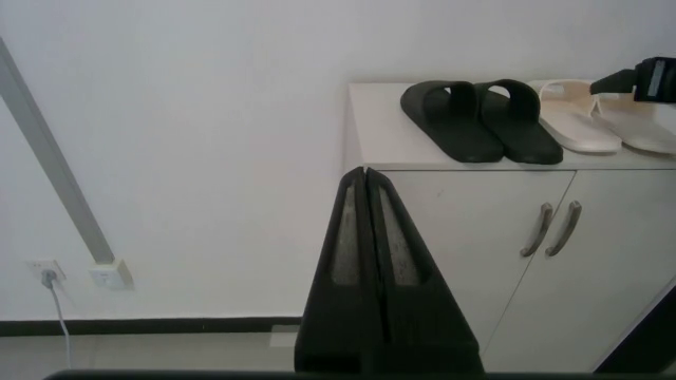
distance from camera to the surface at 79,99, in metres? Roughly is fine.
The distance between the lens and the surface at 79,99 is 0.51m.
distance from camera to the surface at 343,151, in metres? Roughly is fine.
The distance between the lens and the surface at 343,151 is 0.58m.
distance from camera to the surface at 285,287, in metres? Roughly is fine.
The distance between the lens and the surface at 285,287 is 0.78m.
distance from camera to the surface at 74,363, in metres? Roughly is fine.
The distance between the lens and the surface at 74,363 is 0.78m.
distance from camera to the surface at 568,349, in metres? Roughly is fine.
The distance between the lens and the surface at 568,349 is 0.56m.
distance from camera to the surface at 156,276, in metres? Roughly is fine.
The distance between the lens and the surface at 156,276 is 0.73m.
